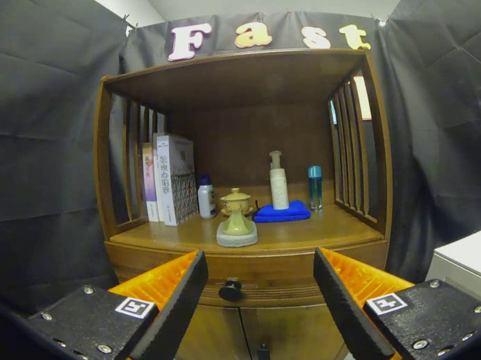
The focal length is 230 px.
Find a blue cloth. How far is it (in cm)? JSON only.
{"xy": [295, 213], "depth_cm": 52.0}
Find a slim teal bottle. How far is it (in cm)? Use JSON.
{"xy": [313, 168], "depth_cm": 58.6}
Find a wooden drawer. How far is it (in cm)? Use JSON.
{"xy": [276, 279], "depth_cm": 32.8}
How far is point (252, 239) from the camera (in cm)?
37.0
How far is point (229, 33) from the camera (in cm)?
128.3
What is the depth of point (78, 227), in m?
0.712
